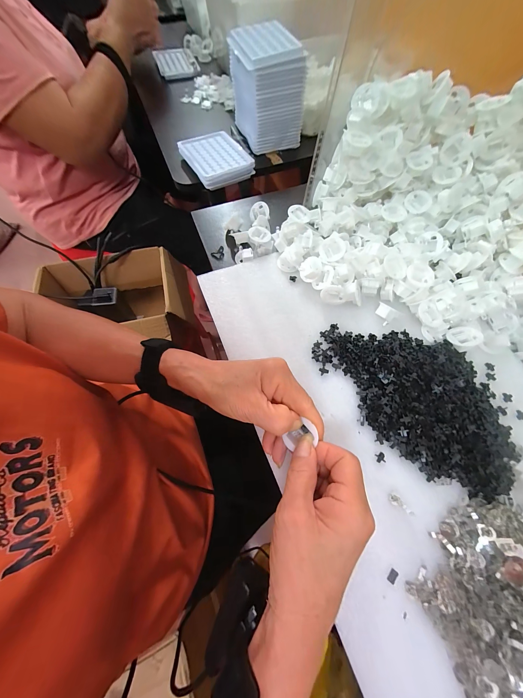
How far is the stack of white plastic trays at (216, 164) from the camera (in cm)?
44.1
